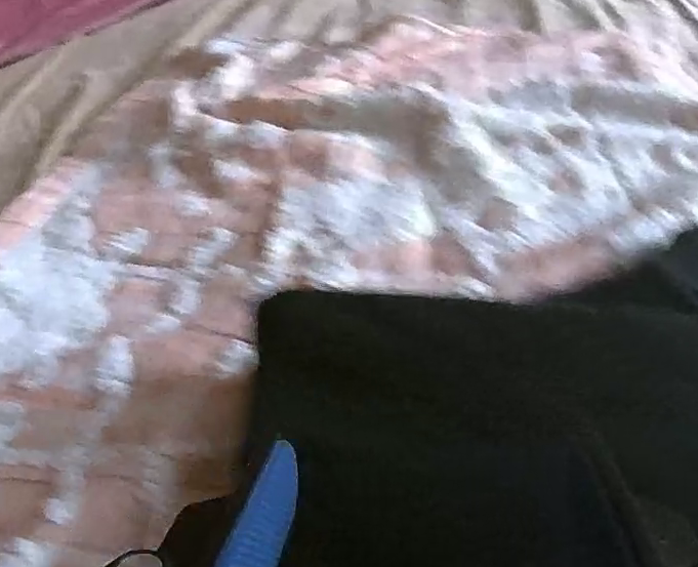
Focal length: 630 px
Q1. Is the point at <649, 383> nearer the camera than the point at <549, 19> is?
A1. yes

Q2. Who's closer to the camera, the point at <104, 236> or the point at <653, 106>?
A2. the point at <104, 236>

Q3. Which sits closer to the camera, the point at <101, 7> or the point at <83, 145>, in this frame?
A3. the point at <83, 145>

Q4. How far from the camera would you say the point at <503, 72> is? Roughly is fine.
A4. 0.39 m

